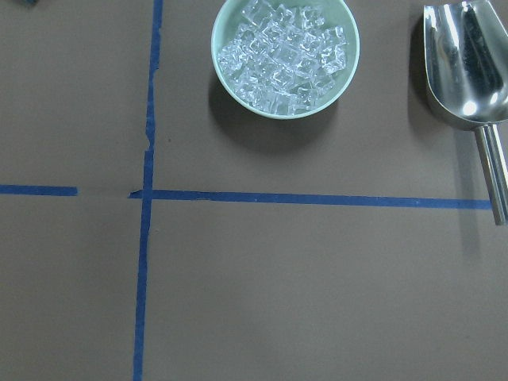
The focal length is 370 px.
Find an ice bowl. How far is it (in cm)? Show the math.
Location: (286, 56)
Edge pixels: (212, 59), (358, 59)
Size in pixels = 358 - 212 = 146 px
Physical size ~ 13.3 cm
Depth = focal length * physical size / size in pixels = 370 * 13.3 / 146 = 33.7 cm
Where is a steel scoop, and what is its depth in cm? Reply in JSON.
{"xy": [468, 63], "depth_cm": 37.3}
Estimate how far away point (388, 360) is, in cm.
37.8
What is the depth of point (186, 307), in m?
0.377
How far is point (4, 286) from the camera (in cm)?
37.5
